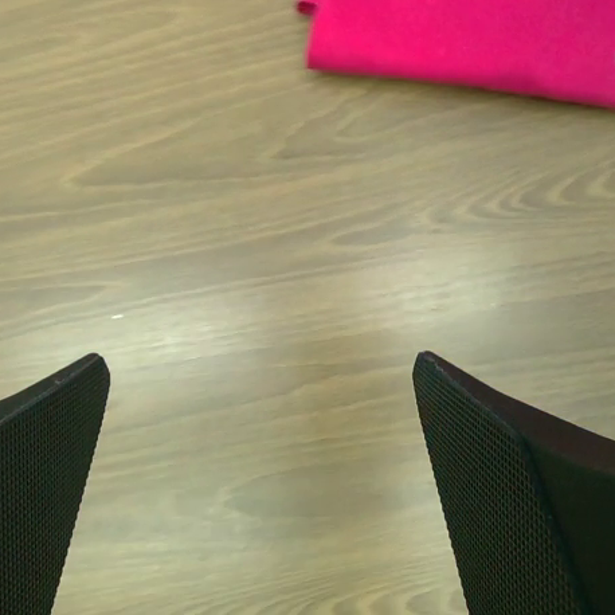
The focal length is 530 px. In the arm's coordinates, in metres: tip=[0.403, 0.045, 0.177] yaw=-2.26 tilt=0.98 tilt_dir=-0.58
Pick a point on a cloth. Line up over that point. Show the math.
Cloth: at (607, 38)
Going straight down, the gripper lands at: (312, 357)
Gap right in the image: about 0.160 m
Gap up in the image: about 0.164 m
Image right, in the arm's axes = (cos(yaw), sin(yaw)) = (cos(-2.26), sin(-2.26)) = (-0.636, -0.772)
Image up, in the arm's axes = (-sin(yaw), cos(yaw)) = (0.772, -0.636)
Move = gap right * image right + gap up * image up = 0.160 * (-0.636, -0.772) + 0.164 * (0.772, -0.636) = (0.025, -0.228) m
Target = tip + move = (0.403, 0.045) + (0.025, -0.228) = (0.428, -0.183) m
Distance to move = sqrt(0.025^2 + (-0.228)^2) = 0.229 m
Lined up before moving (within 0.02 m)? 0.229 >= 0.02, so no
